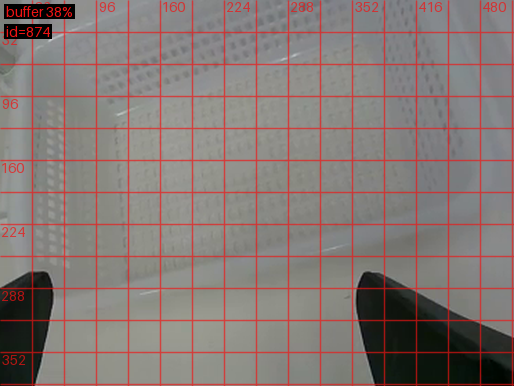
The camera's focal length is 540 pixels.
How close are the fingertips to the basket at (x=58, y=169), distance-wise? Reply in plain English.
The separation between the fingertips and the basket at (x=58, y=169) measures 362 millimeters.
